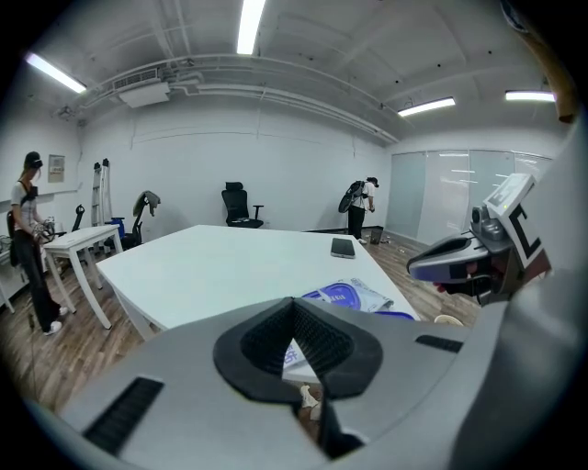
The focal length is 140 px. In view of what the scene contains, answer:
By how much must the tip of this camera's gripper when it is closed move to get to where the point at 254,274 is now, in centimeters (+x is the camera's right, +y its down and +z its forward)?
(-9.3, 4.6, 19.1)

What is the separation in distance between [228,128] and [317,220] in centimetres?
272.5

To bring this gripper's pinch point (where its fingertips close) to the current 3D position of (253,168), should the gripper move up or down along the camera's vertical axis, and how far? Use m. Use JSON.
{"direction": "up", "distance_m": 1.265}

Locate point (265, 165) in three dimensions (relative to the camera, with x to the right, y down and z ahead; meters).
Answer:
(-0.533, -1.290, 2.539)

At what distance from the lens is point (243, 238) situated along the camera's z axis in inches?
21.70

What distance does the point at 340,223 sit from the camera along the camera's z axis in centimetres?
357.5

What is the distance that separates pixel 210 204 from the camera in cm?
234.8

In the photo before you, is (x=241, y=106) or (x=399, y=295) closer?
(x=399, y=295)

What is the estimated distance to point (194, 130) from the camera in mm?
1873

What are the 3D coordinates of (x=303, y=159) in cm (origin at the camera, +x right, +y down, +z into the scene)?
(24.4, -155.1, 277.0)

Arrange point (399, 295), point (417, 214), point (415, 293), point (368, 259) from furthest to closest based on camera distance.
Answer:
point (417, 214), point (415, 293), point (368, 259), point (399, 295)

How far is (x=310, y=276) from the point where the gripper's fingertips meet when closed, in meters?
0.201

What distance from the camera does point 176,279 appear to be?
24.8 centimetres

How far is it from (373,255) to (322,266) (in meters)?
2.313

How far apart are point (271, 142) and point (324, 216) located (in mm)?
2040

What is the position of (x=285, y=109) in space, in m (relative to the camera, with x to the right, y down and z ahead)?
(-0.146, -2.558, 2.349)

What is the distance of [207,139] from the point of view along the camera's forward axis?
2013mm

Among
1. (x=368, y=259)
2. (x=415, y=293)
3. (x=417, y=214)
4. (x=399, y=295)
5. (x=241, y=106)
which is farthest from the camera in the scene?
(x=417, y=214)

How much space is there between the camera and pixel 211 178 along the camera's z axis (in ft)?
7.351

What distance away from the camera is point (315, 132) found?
2696 mm

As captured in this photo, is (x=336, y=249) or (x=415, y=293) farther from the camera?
(x=415, y=293)

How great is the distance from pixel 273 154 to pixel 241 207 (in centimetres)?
122.1

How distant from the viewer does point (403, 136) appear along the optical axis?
112.44 inches

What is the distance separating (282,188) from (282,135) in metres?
1.115

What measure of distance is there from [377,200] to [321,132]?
8.449 feet

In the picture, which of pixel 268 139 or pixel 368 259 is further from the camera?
pixel 268 139

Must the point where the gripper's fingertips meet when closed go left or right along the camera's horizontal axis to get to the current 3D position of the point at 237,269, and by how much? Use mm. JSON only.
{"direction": "left", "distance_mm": 142}
